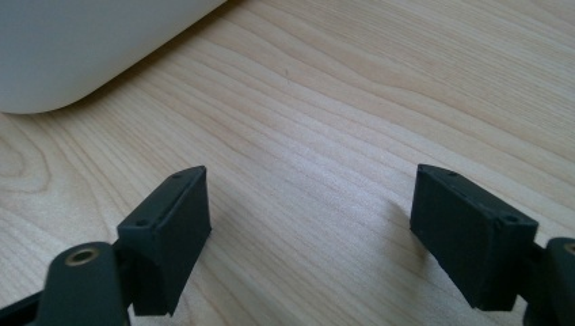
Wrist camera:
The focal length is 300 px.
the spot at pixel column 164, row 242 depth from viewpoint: 6.4cm
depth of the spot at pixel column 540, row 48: 15.7cm
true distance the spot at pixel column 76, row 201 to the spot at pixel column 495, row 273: 14.1cm
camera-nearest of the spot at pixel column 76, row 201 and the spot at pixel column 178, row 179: The spot at pixel column 178, row 179
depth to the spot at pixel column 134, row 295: 6.4cm
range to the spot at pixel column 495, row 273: 6.5cm
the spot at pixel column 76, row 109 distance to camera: 13.9cm
